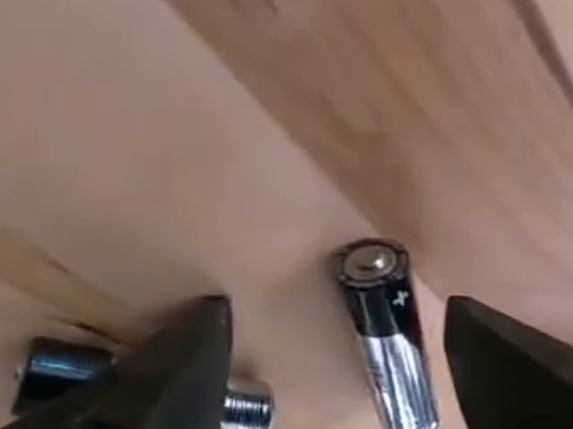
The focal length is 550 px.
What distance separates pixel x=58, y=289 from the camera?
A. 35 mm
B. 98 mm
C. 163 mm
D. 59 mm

B

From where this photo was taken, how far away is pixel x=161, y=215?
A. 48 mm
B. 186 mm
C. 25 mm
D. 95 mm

D

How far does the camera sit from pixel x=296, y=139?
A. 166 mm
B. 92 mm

B

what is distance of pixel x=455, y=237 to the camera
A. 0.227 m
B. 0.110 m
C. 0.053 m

B

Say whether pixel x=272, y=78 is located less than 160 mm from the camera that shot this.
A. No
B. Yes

B

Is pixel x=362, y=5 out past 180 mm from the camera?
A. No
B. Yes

A

